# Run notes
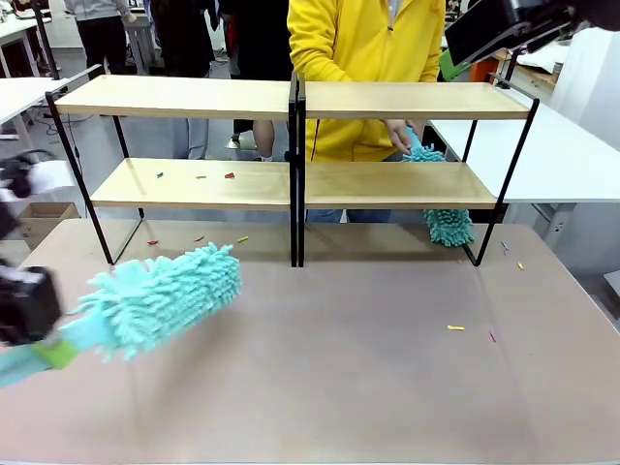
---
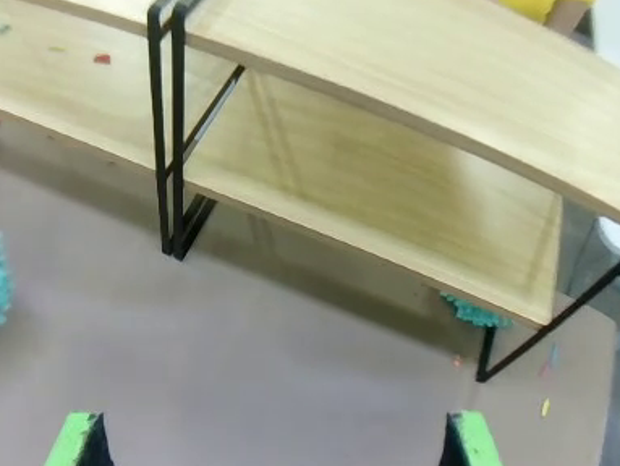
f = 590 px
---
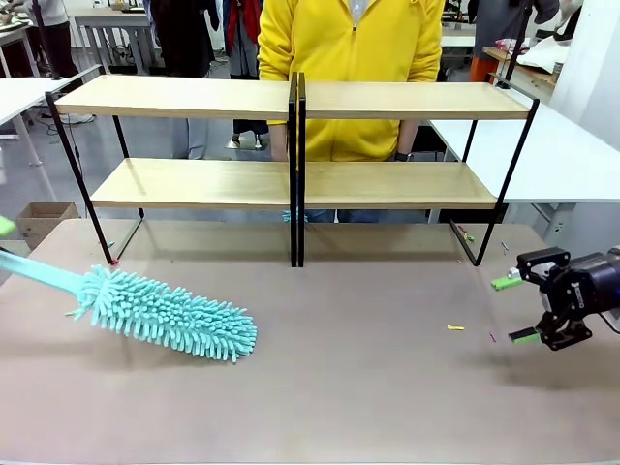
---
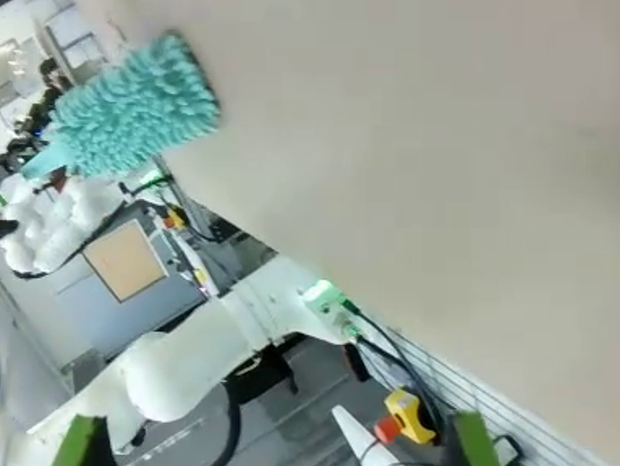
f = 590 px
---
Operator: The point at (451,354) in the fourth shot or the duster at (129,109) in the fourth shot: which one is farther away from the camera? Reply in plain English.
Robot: Of the point at (451,354) in the fourth shot and the duster at (129,109) in the fourth shot, the more remote from the camera is the duster at (129,109) in the fourth shot.
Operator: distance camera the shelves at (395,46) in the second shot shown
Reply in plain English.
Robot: From the lens, the shelves at (395,46) in the second shot shown is about 43.9 cm away.
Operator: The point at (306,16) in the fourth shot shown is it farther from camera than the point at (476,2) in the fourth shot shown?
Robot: yes
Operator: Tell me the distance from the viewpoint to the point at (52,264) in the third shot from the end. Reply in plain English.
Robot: From the lens, the point at (52,264) in the third shot from the end is about 65.4 cm away.
